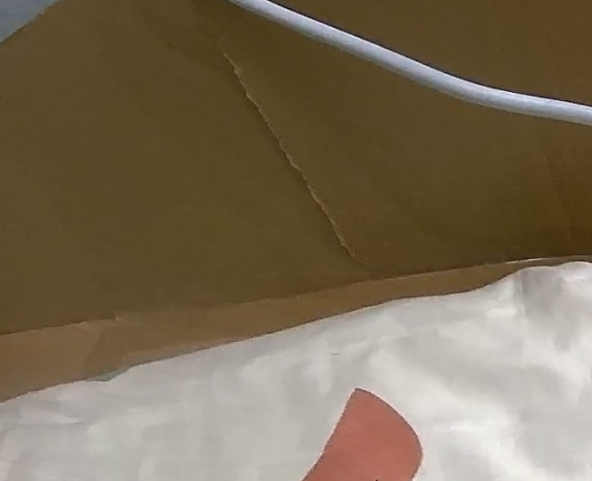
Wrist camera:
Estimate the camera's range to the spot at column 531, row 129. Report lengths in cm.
27.5 cm

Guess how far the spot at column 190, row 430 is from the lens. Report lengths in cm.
32.9 cm

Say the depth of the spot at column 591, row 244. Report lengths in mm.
303 mm

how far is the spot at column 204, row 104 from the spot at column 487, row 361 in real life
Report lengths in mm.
190 mm

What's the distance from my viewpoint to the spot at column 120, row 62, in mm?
345 mm

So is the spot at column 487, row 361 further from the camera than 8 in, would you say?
yep

